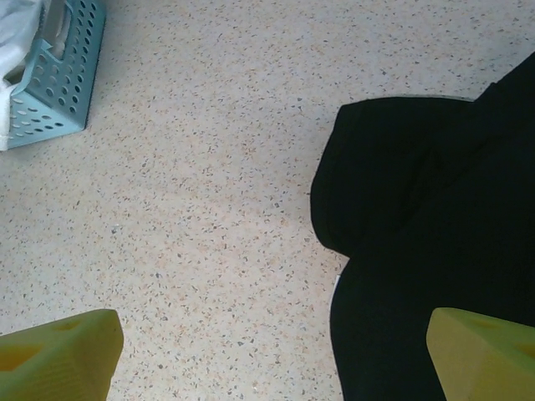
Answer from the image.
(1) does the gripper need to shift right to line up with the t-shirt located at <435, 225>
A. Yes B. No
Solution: A.
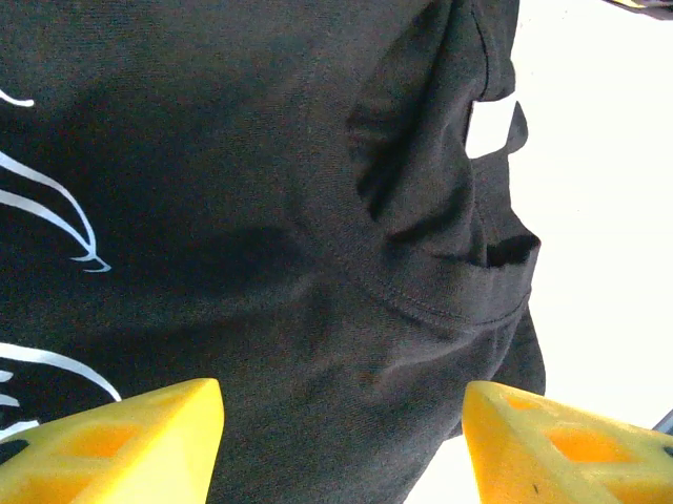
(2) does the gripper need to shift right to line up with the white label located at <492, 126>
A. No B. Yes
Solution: B.
